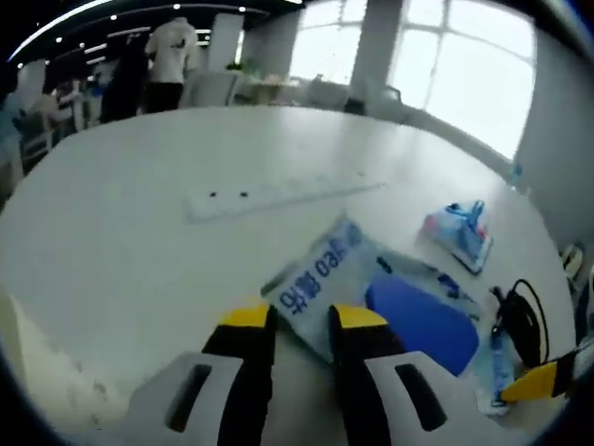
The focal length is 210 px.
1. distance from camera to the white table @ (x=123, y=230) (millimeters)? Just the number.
144
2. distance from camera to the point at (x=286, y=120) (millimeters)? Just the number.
547
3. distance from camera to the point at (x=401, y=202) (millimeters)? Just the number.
272
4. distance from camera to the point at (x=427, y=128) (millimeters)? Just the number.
1836
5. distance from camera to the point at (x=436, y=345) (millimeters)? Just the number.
98
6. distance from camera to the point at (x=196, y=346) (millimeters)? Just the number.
95
